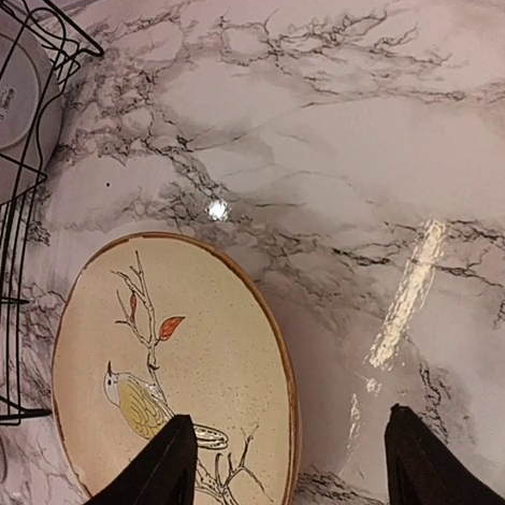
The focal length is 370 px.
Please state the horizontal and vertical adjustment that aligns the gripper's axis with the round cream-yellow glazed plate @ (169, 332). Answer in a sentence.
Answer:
It's 6.6 centimetres to the left and 4.3 centimetres down.
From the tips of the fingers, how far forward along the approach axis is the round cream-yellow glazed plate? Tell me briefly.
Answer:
9.1 centimetres or so.
